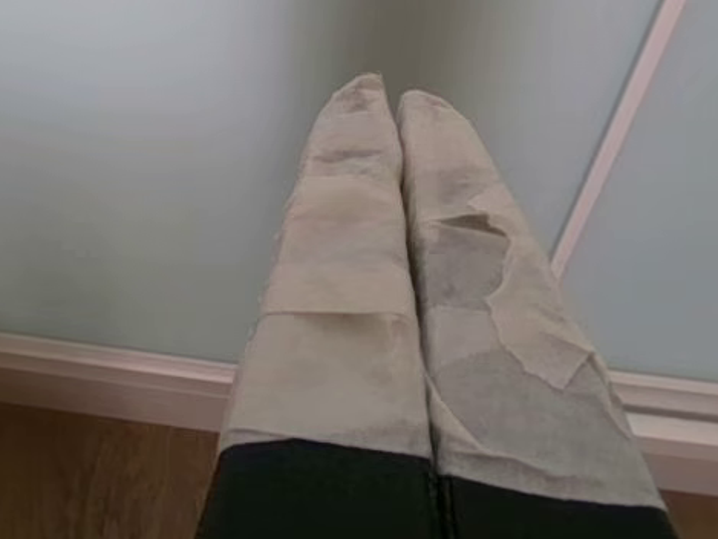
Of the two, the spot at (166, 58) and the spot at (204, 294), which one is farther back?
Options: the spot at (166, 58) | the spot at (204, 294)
the spot at (204, 294)
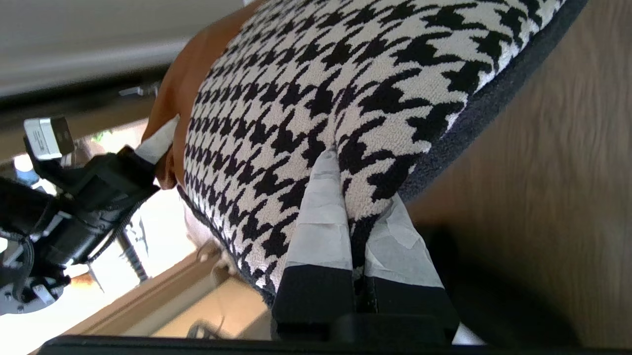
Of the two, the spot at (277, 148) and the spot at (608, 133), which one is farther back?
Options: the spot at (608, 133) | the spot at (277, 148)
the spot at (608, 133)
